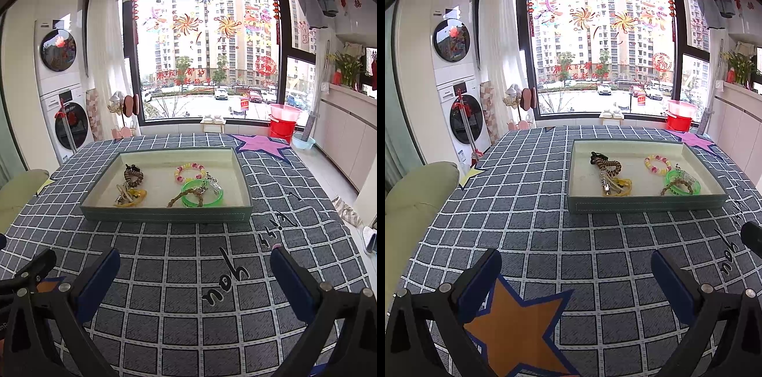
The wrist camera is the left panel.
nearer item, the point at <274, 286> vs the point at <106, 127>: point at <274, 286>
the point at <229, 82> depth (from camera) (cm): 181
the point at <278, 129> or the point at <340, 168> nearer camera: point at <340, 168>
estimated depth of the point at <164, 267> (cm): 22
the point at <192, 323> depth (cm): 15
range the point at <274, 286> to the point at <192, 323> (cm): 11
